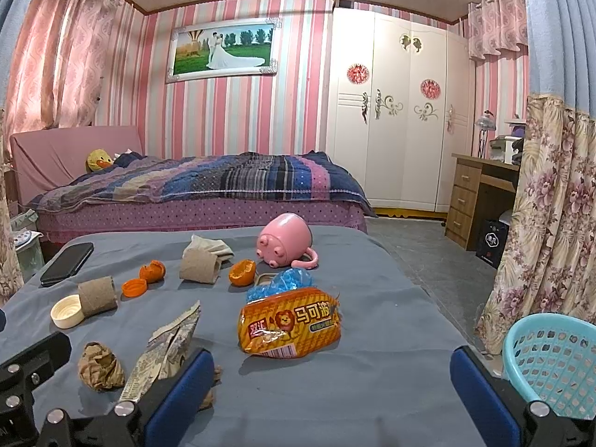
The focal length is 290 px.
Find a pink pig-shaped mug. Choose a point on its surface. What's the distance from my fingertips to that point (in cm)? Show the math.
Where the fingertips would meet: at (332, 343), depth ~ 12.9 cm
Pink pig-shaped mug: at (284, 241), depth ~ 43.5 cm
Forward = object depth - fingertip depth = 43.5 - 12.9 = 30.6 cm
Right of the fingertips ~ -7.2 cm
Down from the fingertips ~ -7.1 cm
Total distance = sqrt(forward**2 + right**2 + down**2) = sqrt(30.6**2 + (-7.2)**2 + (-7.1)**2) = 32.2 cm
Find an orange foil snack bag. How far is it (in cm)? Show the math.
Pixel: (294, 323)
Opposite edges: (283, 292), (295, 357)
Size in pixels = sqrt((295 - 283)**2 + (357 - 292)**2) = 66 px
Physical size ~ 6.5 cm
Depth = focal length * physical size / size in pixels = 290 * 6.5 / 66 = 28.6 cm
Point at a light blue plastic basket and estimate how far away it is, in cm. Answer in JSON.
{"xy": [560, 361], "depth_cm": 33.2}
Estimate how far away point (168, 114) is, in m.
2.638
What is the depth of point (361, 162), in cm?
262.1
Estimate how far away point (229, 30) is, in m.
2.308
